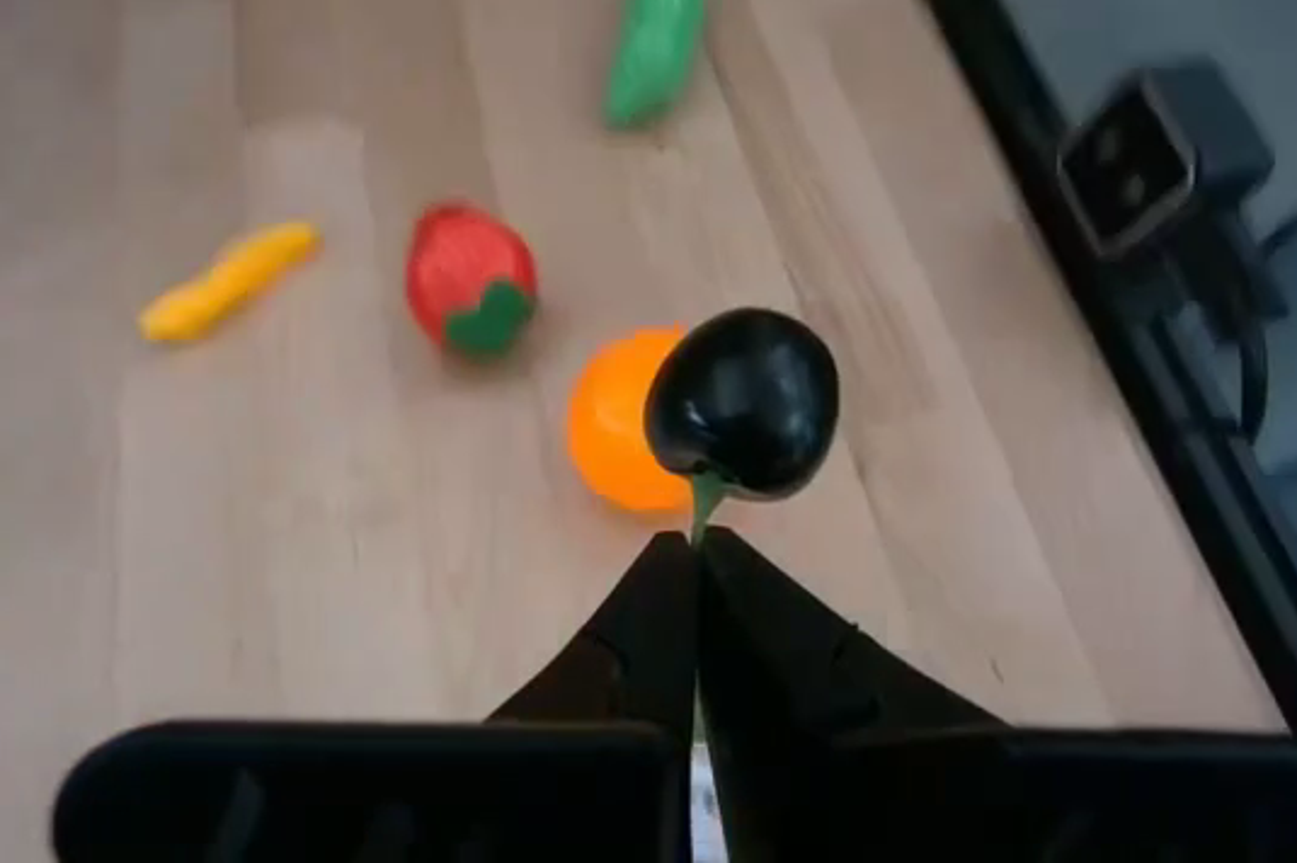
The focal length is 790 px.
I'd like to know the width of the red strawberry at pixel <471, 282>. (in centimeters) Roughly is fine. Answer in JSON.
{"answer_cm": 4}
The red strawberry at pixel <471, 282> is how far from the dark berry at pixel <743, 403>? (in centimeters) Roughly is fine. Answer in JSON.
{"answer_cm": 15}
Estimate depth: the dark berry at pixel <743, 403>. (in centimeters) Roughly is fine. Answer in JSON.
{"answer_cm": 10}
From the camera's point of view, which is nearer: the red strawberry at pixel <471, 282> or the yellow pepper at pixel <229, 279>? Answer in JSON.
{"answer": "red strawberry"}
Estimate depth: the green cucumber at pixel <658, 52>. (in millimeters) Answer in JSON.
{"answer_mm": 283}
